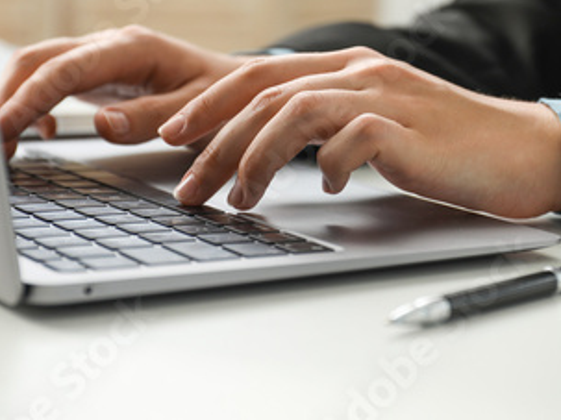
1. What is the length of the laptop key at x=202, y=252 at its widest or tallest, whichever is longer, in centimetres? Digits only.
2.8
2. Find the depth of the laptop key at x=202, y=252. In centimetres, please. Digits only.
64.1
